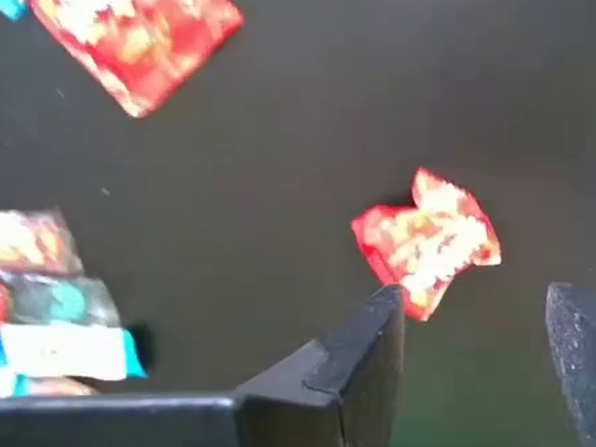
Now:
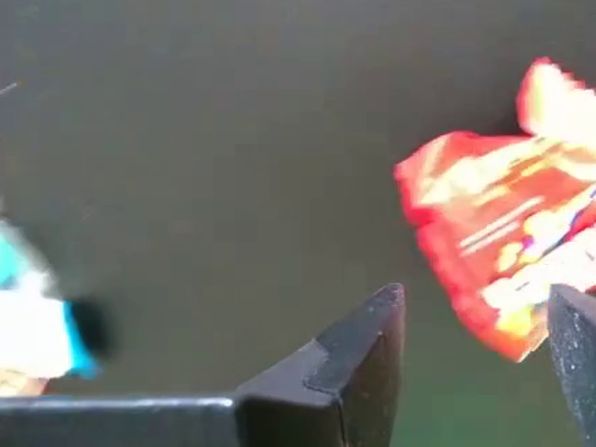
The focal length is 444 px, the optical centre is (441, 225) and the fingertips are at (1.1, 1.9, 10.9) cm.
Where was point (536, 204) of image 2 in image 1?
[421, 238]
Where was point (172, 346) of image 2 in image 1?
[204, 350]
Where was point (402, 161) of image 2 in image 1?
[354, 220]
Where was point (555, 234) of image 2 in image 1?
[432, 252]
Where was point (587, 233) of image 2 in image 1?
[446, 250]
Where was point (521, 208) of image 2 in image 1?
[415, 241]
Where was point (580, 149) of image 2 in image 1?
[440, 212]
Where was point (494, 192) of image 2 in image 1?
[402, 234]
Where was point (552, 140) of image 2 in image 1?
[428, 208]
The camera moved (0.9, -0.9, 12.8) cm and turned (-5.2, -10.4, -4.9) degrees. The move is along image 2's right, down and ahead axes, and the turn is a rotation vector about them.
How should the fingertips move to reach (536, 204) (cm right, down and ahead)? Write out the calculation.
In image 1: (421, 238)
Lens distortion: small
With the camera's turn undone = (421, 238) rotated by (5.2, 10.4, 4.9) degrees = (503, 199)
Parallax in x = 503 − 536 = -33 px
Pixels from centre = 503 − 441 = 62 px
Depth = (focal length × move right − pixels from centre × move ahead) / parallax = (444 × 0.9 − 62 × 12.8) / (-33) = (399.6 − 793.6) / (-33) = -394 / (-33) = 11.9 cm
Right of the camera = (x − centre x) × depth / focal length = (536 − 441) × 11.9 / 444 = 2.5 cm
Down from the camera = (y − centre y) × depth / focal length = (204 − 225) × 11.9 / 444 = -0.6 cm
From the fingertips = (right, down, depth) − fingertips = (2.5, -0.6, 11.9) − (1.1, 1.9, 10.9) = (1.4, -2.5, 1.0) cm
Between the fingers? no
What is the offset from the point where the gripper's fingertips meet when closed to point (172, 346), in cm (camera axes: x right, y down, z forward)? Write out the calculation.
In image 1: (204, 350)
Lens distortion: small
With the camera's turn undone = (204, 350) rotated by (5.2, 10.4, 4.9) degrees = (296, 284)
Parallax in x = 296 − 172 = 124 px
Pixels from centre = 296 − 441 = -145 px
Depth = (focal length × move right − pixels from centre × move ahead) / parallax = (444 × 0.9 − (-145) × 12.8) / 124 = (399.6 − (-1856)) / 124 = 2255.6 / 124 = 18.2 cm
Right of the camera = (x − centre x) × depth / focal length = (172 − 441) × 18.2 / 444 = -11.0 cm
Down from the camera = (y − centre y) × depth / focal length = (346 − 225) × 18.2 / 444 = 5.0 cm
From the fingertips = (right, down, depth) − fingertips = (-11.0, 5.0, 18.2) − (1.1, 1.9, 10.9) = (-12.1, 3.1, 7.3) cm
Between the fingers? no
